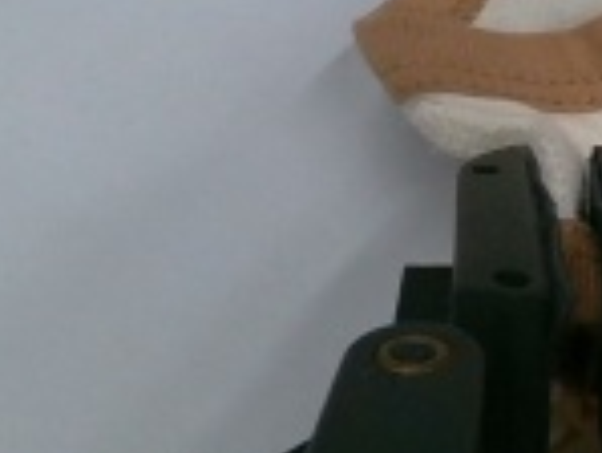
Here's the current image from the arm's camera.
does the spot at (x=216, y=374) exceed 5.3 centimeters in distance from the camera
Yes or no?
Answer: Yes
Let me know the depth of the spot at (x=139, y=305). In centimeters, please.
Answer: Somewhere near 13.0 centimeters.
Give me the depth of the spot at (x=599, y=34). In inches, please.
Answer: 4.5 inches, roughly.
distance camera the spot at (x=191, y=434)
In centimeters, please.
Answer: Roughly 12.3 centimeters from the viewpoint.
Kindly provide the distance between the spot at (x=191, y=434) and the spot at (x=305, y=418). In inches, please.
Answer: Roughly 0.6 inches in a straight line.
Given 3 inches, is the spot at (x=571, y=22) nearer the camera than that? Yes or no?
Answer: No
